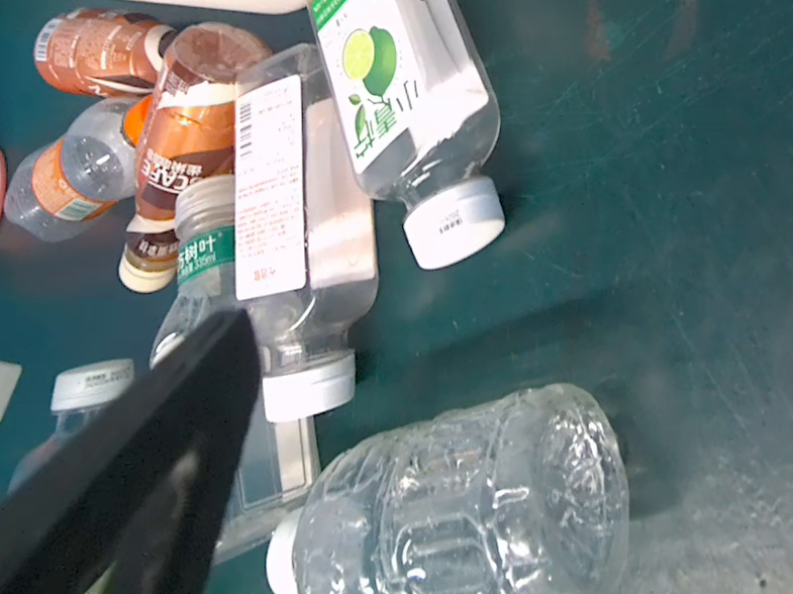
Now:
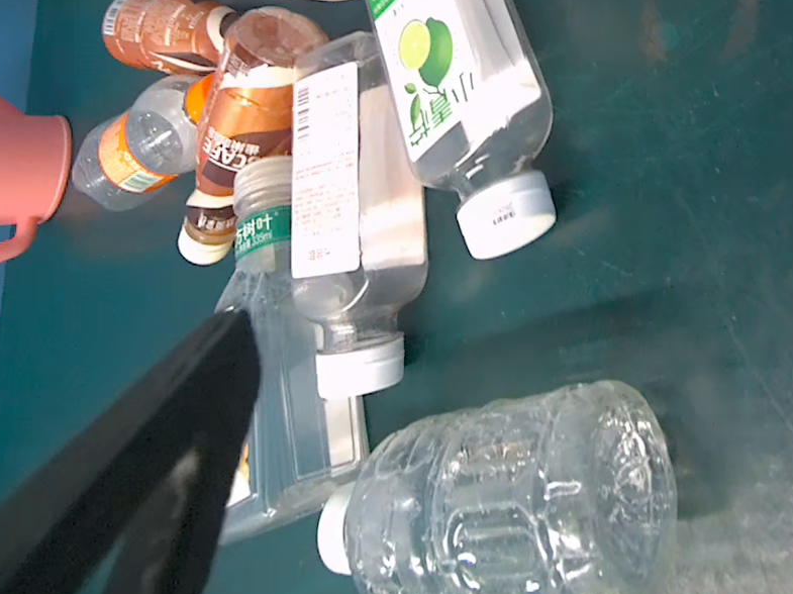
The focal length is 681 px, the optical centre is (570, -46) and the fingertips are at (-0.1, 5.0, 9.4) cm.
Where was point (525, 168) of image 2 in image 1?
[474, 174]
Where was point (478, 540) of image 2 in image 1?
[427, 555]
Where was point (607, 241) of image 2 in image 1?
[557, 244]
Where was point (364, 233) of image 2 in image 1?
[310, 250]
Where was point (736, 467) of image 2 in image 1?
[687, 462]
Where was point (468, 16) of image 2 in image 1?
[412, 24]
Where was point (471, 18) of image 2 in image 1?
[415, 26]
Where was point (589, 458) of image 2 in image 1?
[538, 463]
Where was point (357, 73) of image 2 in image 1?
[300, 86]
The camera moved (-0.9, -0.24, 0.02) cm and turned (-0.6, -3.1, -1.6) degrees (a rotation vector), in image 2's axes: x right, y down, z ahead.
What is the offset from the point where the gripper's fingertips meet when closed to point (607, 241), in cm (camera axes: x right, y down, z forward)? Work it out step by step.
Match in image 1: (557, 244)
Lens distortion: small
Without the rotation = (557, 244) rotated by (0.6, 3.1, 1.6) degrees = (586, 236)
Disparity in x = 586 − 607 = -21 px
Pixels from centre = 586 − 570 = 16 px
Depth = (focal length × move right − pixels from centre × move ahead) / disparity = (681 × (-0.9) − 16 × 0.02) / (-21) = (-612.9 − 0.32) / (-21) = -613.22 / (-21) = 29.2 cm
Right of the camera ≈ 1.6 cm
Down from the camera ≈ 11.6 cm
Offset = (right, down, depth) − fingertips = (1.6, 11.6, 29.2) − (-0.1, 5.0, 9.4) = (1.7, 6.6, 19.8) cm
Would the fingertips close on that exact spot? no
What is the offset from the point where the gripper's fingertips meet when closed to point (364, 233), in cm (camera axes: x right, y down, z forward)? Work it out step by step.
Match in image 1: (310, 250)
Lens distortion: small
Without the rotation = (310, 250) rotated by (0.6, 3.1, 1.6) degrees = (345, 229)
Disparity in x = 345 − 364 = -19 px
Pixels from centre = 345 − 570 = -225 px
Depth = (focal length × move right − pixels from centre × move ahead) / disparity = (681 × (-0.9) − (-225) × 0.02) / (-19) = (-612.9 − (-4.5)) / (-19) = -608.4 / (-19) = 32.0 cm
Right of the camera ≈ -9.7 cm
Down from the camera ≈ 12.3 cm
Offset = (right, down, depth) − fingertips = (-9.7, 12.3, 32.0) − (-0.1, 5.0, 9.4) = (-9.6, 7.3, 22.6) cm
Would the fingertips close on that exact spot? no
